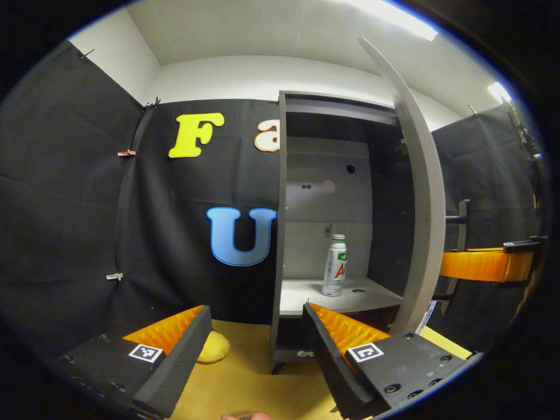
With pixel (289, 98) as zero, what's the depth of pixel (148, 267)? 30.2 cm.
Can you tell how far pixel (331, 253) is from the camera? 53.0 cm.
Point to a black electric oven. No black electric oven in view, so I can't say.
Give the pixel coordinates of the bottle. (335, 265)
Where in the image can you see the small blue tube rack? No small blue tube rack in view, so I can't say.
